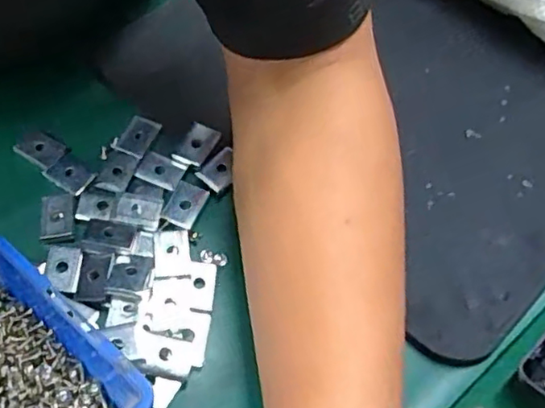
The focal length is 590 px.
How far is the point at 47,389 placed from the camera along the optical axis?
26.0 cm

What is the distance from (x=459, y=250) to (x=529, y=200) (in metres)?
0.058

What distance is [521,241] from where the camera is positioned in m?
0.358

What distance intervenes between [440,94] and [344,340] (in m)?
0.235

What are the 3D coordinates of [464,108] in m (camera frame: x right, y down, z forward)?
(0.118, -0.061, 0.404)

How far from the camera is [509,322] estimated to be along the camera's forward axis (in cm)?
33.1

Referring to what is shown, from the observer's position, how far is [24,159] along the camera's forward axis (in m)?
0.345

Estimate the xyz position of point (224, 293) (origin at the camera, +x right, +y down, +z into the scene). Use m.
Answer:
(-0.028, 0.049, 0.322)

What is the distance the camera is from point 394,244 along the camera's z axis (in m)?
0.257

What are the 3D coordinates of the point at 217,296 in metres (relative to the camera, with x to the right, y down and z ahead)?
(-0.031, 0.050, 0.319)

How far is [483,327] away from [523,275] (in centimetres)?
4.0

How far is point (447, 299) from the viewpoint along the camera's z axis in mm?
334

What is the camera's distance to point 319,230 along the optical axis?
24.0 centimetres

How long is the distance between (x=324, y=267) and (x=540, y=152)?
0.217 m

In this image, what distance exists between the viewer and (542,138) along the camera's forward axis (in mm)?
398

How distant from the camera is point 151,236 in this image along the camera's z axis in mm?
324

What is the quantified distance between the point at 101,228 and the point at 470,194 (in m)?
0.214

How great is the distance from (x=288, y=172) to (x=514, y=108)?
0.218 meters
